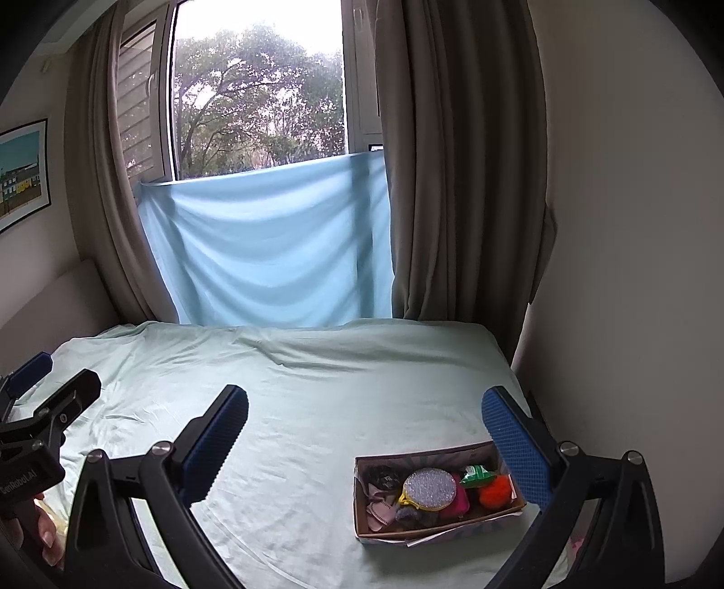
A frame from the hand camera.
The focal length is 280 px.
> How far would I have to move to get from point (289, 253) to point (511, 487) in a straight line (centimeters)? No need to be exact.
Approximately 108 centimeters.
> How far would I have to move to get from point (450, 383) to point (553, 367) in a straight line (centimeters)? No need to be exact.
Approximately 38 centimeters.
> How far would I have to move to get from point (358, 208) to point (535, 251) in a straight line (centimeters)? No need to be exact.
Approximately 66 centimeters.
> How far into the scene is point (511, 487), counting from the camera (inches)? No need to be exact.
Approximately 16 inches.
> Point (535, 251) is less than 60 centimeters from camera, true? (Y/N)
N.
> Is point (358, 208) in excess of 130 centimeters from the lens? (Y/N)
N.
